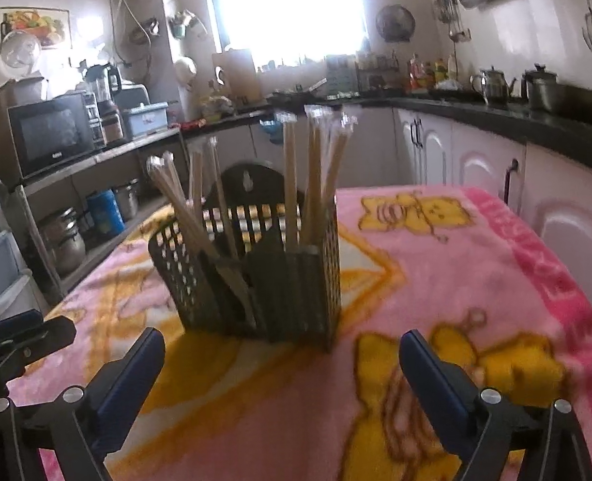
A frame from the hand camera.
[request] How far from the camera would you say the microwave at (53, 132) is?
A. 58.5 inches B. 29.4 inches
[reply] B. 29.4 inches
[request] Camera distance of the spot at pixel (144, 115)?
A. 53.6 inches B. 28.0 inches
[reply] A. 53.6 inches
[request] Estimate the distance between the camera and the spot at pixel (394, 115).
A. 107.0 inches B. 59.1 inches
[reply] B. 59.1 inches
